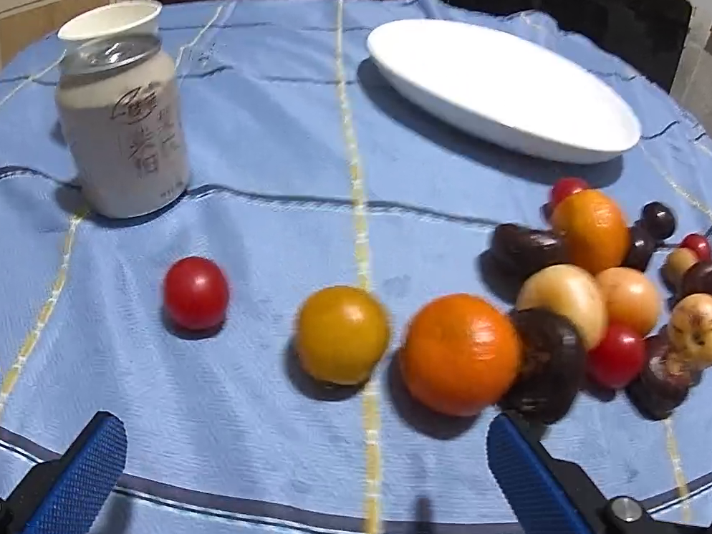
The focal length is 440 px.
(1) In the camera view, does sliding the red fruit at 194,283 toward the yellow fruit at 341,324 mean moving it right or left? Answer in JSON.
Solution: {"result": "right"}
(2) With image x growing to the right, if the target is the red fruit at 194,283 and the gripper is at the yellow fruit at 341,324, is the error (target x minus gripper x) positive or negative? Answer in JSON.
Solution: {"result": "negative"}
